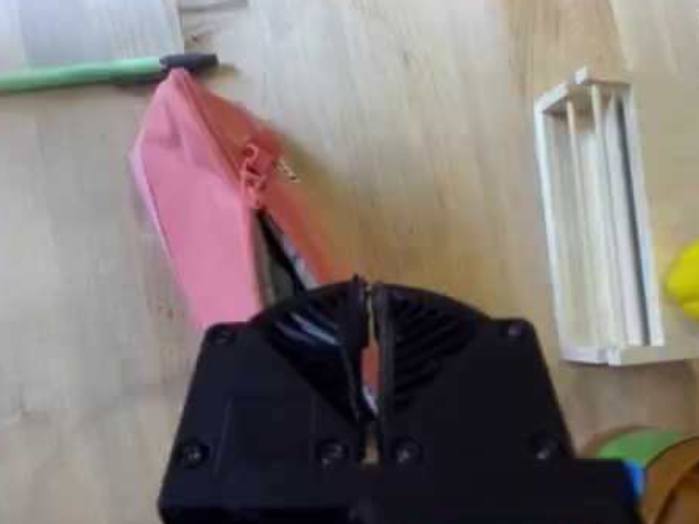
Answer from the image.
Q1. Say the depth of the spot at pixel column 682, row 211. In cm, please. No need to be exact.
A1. 36 centimeters

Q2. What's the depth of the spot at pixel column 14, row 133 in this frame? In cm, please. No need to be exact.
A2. 34 centimeters

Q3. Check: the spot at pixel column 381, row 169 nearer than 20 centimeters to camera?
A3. nope

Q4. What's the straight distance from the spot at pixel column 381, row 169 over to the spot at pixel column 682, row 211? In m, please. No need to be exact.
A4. 0.19 meters

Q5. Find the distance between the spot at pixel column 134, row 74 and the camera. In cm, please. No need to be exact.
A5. 35 centimeters

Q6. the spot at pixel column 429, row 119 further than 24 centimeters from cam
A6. yep

